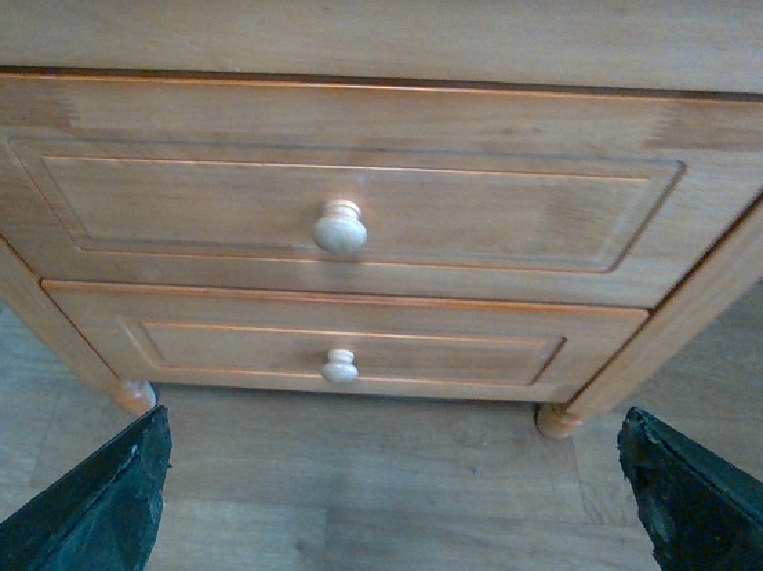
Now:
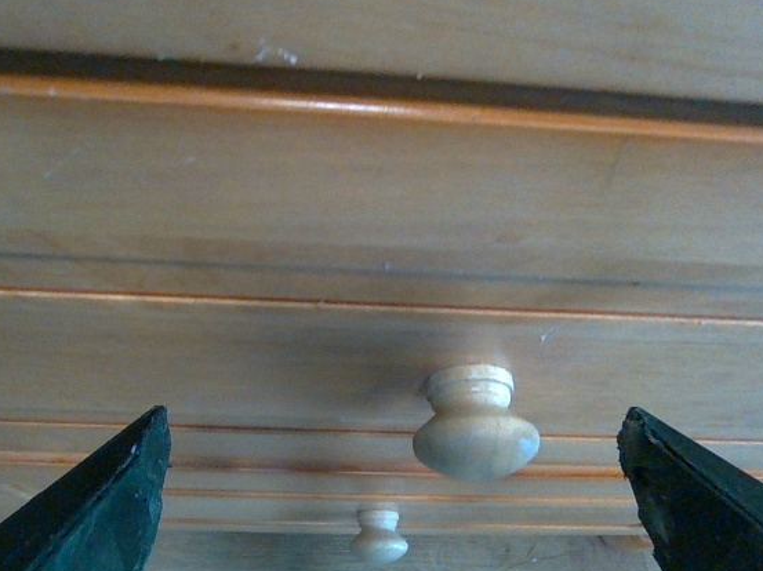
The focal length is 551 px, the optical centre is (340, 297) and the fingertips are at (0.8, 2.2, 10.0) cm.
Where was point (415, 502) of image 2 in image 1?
[360, 339]
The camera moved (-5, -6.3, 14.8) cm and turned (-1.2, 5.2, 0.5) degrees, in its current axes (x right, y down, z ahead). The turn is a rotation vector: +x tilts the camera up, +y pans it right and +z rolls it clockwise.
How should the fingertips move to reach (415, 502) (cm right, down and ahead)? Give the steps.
Same point in image 1: (360, 339)
Lens distortion: small
With the camera's turn undone = (360, 339) rotated by (1.2, -5.2, -0.5) degrees = (310, 327)
Shift in y = 327 - 502 = -175 px
Pixels from centre = 327 - 297 = 30 px
Depth = (focal length * move down - pixels from centre * move ahead) / shift = (551 * (-6.3) - 30 * 14.8) / (-175) = (-3471.3 - 444) / (-175) = -3915.3 / (-175) = 22.4 cm
Right of the camera = (x - centre x) * depth / focal length = (415 - 340) * 22.4 / 551 = 3.0 cm
Down from the camera = (y - centre y) * depth / focal length = (502 - 297) * 22.4 / 551 = 8.3 cm
From the fingertips = (right, down, depth) - fingertips = (3.0, 8.3, 22.4) - (0.8, 2.2, 10.0) = (2.2, 6.1, 12.4) cm
Would closing now pinch that exact spot? no
